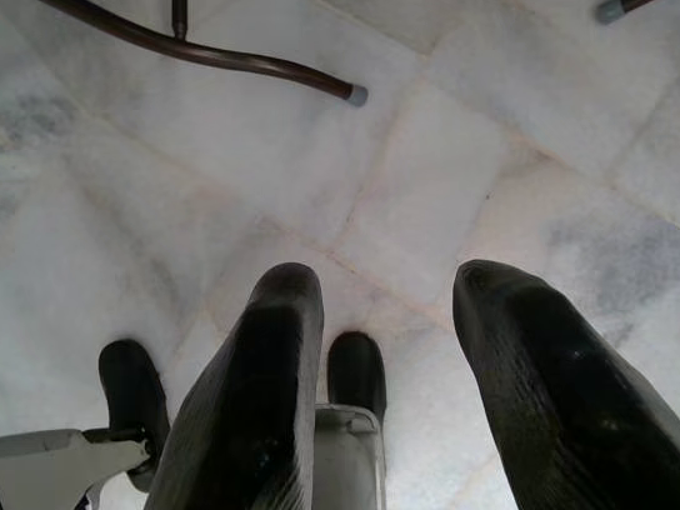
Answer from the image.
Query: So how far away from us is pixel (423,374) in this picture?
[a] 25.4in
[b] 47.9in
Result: a
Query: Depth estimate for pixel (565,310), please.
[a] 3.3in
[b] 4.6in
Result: a
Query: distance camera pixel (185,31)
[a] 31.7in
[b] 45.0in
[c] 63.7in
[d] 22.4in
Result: d
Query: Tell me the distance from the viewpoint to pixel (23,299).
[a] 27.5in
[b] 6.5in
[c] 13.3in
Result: a
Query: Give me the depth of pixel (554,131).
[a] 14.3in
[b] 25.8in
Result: b
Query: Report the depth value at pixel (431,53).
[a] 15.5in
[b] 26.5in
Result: b
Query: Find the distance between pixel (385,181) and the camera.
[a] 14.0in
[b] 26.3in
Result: b
